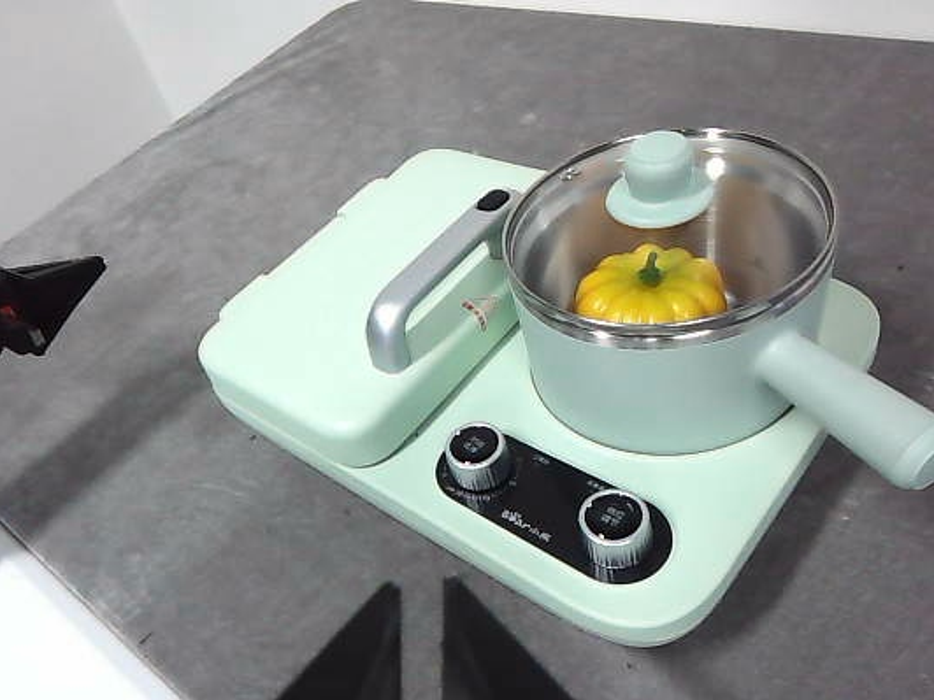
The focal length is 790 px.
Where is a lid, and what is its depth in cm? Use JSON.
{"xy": [729, 197], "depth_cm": 40.7}
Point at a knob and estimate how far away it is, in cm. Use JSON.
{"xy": [476, 451], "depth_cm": 41.7}
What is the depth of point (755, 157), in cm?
40.3
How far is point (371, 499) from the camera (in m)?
0.461
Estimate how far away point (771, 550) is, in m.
0.420
